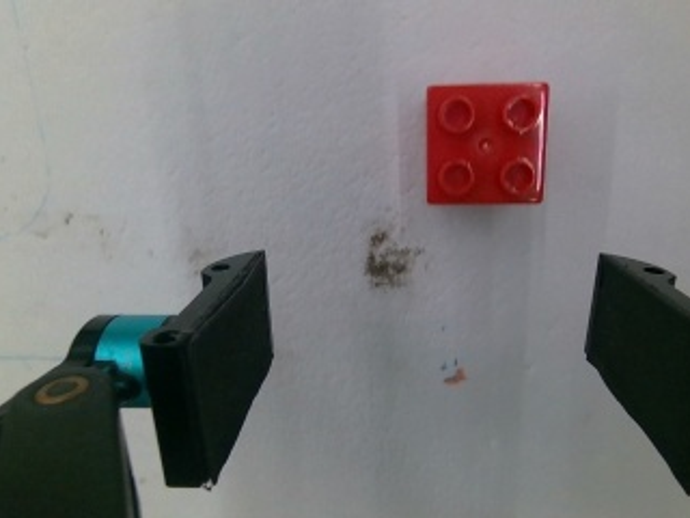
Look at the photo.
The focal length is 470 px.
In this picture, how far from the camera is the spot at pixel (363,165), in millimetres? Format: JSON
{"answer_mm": 167}

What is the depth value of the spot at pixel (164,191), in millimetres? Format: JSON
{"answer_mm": 183}

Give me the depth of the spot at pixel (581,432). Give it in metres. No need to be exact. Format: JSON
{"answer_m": 0.18}

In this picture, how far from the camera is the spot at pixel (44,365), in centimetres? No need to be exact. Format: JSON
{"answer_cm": 21}

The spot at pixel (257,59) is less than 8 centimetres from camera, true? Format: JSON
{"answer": false}

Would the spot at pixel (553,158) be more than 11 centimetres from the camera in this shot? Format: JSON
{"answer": true}

